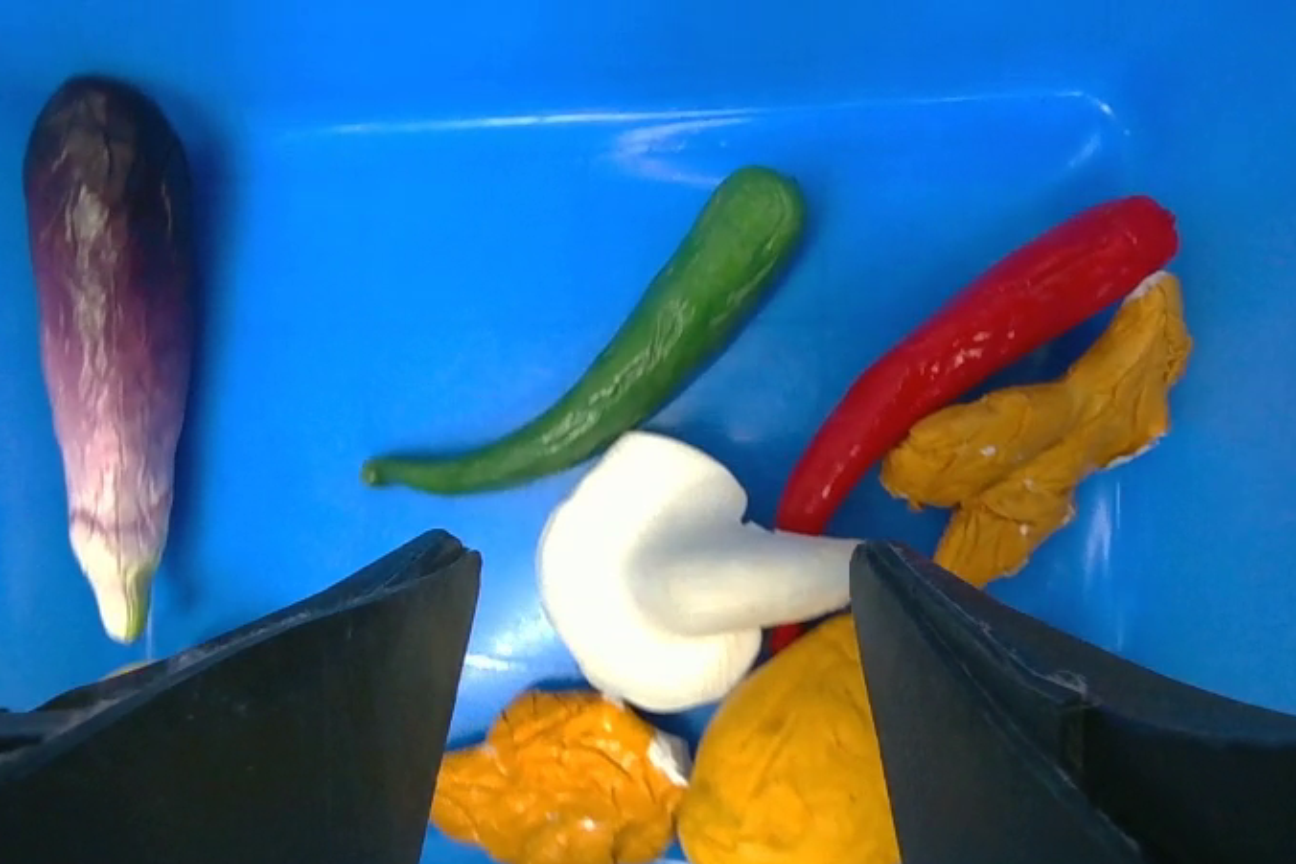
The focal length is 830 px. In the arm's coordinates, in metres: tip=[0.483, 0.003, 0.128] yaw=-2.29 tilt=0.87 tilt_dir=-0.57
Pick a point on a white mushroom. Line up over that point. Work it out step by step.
White mushroom: pixel (647, 564)
Going straight down, the gripper lands at: (717, 515)
Gap right in the image ≈ -0.019 m
Gap up in the image ≈ -0.014 m
Image right, in the arm's axes = (cos(yaw), sin(yaw)) = (cos(-2.29), sin(-2.29)) = (-0.659, -0.752)
Image up, in the arm's axes = (-sin(yaw), cos(yaw)) = (0.752, -0.659)
Move = gap right × image right + gap up × image up = -0.019 × (-0.659, -0.752) + (-0.014) × (0.752, -0.659) = (0.002, 0.024) m
Goal = tip + move = (0.483, 0.003) + (0.002, 0.024) = (0.485, 0.027) m
Length of the move = √(0.002² + 0.024²) = 0.024 m
Lined up before the move (within 0.02 m)? 0.024 ≥ 0.02, so no
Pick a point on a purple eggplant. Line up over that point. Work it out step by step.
Purple eggplant: pixel (108, 328)
Going straight down, the gripper lands at: (717, 515)
Gap right in the image ≈ -0.183 m
Gap up in the image ≈ 0.054 m
Image right, in the arm's axes = (cos(yaw), sin(yaw)) = (cos(-2.29), sin(-2.29)) = (-0.659, -0.752)
Image up, in the arm's axes = (-sin(yaw), cos(yaw)) = (0.752, -0.659)
Move = gap right × image right + gap up × image up = -0.183 × (-0.659, -0.752) + 0.054 × (0.752, -0.659) = (0.161, 0.102) m
Goal = tip + move = (0.483, 0.003) + (0.161, 0.102) = (0.644, 0.105) m
Length of the move = √(0.161² + 0.102²) = 0.191 m
Lined up before the move (within 0.02 m)? 0.191 ≥ 0.02, so no
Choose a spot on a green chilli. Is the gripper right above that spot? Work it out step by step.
Green chilli: pixel (633, 366)
Going straight down, the gripper lands at: (717, 515)
Gap right in the image ≈ -0.023 m
Gap up in the image ≈ 0.041 m
Image right, in the arm's axes = (cos(yaw), sin(yaw)) = (cos(-2.29), sin(-2.29)) = (-0.659, -0.752)
Image up, in the arm's axes = (-sin(yaw), cos(yaw)) = (0.752, -0.659)
Move = gap right × image right + gap up × image up = -0.023 × (-0.659, -0.752) + 0.041 × (0.752, -0.659) = (0.046, -0.010) m
Goal = tip + move = (0.483, 0.003) + (0.046, -0.010) = (0.529, -0.007) m
Length of the move = √(0.046² + (-0.010)²) = 0.047 m
Lined up (within 0.02 m)? 0.047 ≥ 0.02, so no
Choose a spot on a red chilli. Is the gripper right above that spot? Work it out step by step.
Red chilli: pixel (982, 330)
Going straight down, the gripper lands at: (717, 515)
Gap right in the image ≈ 0.071 m
Gap up in the image ≈ 0.051 m
Image right, in the arm's axes = (cos(yaw), sin(yaw)) = (cos(-2.29), sin(-2.29)) = (-0.659, -0.752)
Image up, in the arm's axes = (-sin(yaw), cos(yaw)) = (0.752, -0.659)
Move = gap right × image right + gap up × image up = 0.071 × (-0.659, -0.752) + 0.051 × (0.752, -0.659) = (-0.008, -0.087) m
Goal = tip + move = (0.483, 0.003) + (-0.008, -0.087) = (0.475, -0.084) m
Length of the move = √((-0.008)² + (-0.087)²) = 0.087 m
Lined up (within 0.02 m)? 0.087 ≥ 0.02, so no
